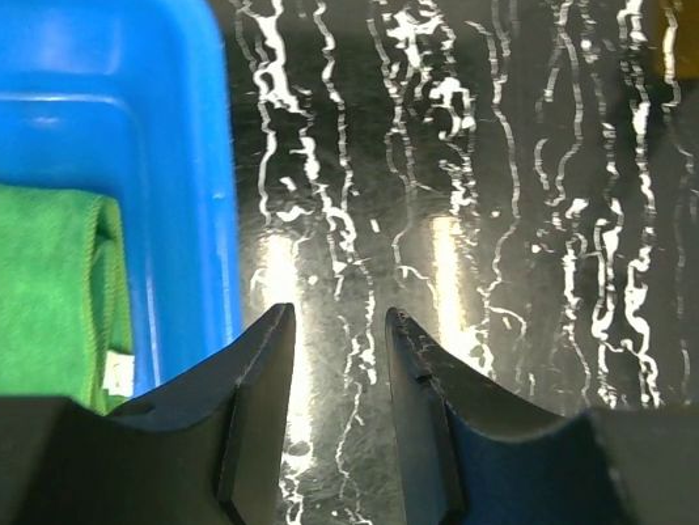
The remaining forward travel before the fingers are even with the blue bin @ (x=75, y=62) is 16 centimeters.
Measured along the approach axis, the fingertips are short of the white label by 5 centimeters.
Relative to the end effector, the green towel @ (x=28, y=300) falls on the left.
Taken left-right from the claw, the white label is located 13 centimeters left.
For the fingertips to be even with the green towel, the arm must advance 7 centimeters.
Measured sideways from the fingers, the position of the blue bin is 14 centimeters left.
